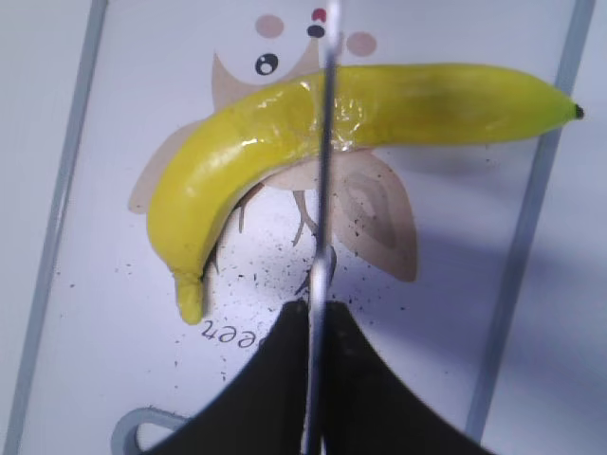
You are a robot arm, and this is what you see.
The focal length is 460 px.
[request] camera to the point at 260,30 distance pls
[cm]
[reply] about 21.7 centimeters
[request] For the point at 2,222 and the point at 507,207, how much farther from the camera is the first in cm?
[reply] about 3.8 centimeters
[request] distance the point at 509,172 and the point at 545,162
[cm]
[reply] about 1.6 centimeters
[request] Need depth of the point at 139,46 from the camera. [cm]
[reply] about 22.5 centimeters
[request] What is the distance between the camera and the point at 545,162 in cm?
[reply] about 20.4 centimeters
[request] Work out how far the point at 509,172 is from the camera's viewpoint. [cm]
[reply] about 20.5 centimeters
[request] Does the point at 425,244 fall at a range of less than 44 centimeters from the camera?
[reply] yep
